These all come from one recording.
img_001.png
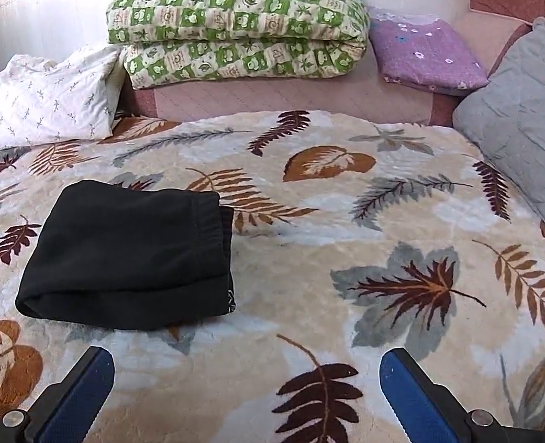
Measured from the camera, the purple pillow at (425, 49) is 602 millimetres away.
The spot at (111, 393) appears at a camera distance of 178 millimetres.
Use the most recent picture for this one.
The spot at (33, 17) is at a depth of 701 millimetres.
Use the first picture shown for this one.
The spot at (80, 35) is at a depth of 774 millimetres.
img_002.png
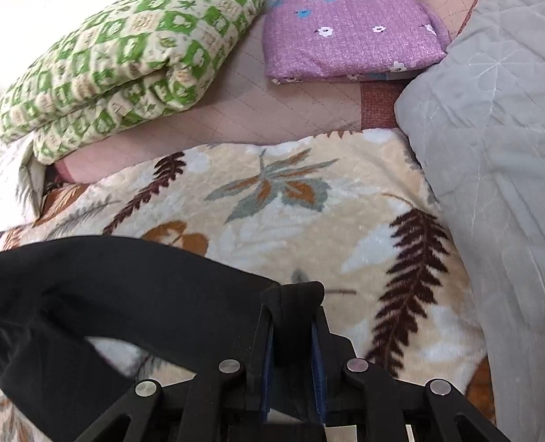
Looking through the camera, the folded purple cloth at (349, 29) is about 306 millimetres away.
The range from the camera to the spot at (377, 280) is 232 millimetres.
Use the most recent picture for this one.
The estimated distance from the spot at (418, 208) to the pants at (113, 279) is 308 millimetres.
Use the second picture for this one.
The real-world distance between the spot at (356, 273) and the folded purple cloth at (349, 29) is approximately 329 millimetres.
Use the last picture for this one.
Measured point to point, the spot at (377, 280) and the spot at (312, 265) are 64 millimetres apart.
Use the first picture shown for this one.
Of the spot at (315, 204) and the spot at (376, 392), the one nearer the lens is the spot at (376, 392).
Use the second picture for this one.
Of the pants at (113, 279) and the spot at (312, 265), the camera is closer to the pants at (113, 279).
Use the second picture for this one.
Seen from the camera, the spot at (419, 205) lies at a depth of 275 millimetres.
